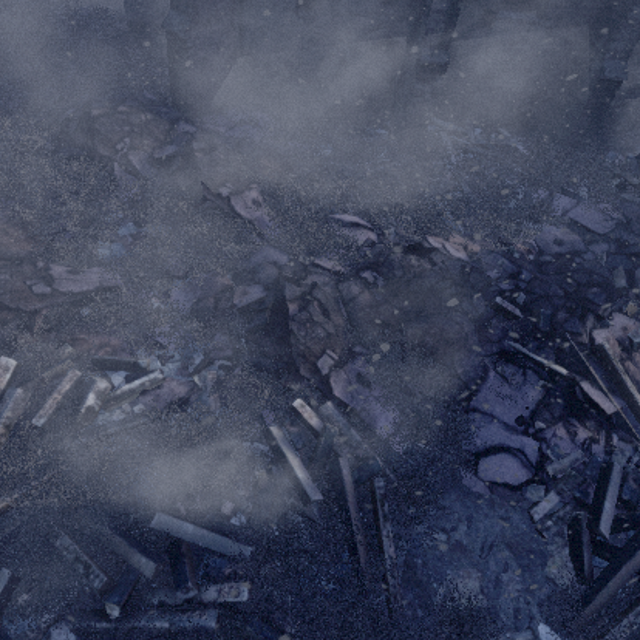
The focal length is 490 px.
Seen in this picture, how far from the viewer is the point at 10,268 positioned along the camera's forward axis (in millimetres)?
7834

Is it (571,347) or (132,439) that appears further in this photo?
(571,347)

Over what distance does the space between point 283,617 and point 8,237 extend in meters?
7.29

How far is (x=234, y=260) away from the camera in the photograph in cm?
885

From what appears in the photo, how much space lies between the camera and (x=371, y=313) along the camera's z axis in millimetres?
8238

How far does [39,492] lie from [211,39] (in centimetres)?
930

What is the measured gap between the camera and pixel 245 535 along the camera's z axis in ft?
19.1

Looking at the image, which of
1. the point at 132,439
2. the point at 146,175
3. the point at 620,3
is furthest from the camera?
the point at 620,3

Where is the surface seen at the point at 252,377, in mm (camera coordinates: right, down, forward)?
(-980, 852, 7191)

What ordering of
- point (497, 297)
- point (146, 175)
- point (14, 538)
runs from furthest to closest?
point (146, 175), point (497, 297), point (14, 538)

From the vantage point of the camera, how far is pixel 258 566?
19.1 feet

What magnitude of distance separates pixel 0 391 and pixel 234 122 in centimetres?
780

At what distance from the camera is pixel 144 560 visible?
211 inches

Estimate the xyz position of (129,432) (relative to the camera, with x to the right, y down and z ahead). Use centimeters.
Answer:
(-257, 152, 664)

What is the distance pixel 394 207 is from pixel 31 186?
6972 mm

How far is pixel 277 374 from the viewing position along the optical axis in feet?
24.1

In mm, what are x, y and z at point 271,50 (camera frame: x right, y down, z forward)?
(-1119, -6181, 11484)

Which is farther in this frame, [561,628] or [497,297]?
[497,297]

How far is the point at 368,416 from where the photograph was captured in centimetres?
703

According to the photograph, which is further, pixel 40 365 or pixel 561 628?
pixel 40 365

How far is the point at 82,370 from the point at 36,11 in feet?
40.2

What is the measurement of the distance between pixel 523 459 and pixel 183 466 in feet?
15.4

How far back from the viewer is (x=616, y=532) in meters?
6.53
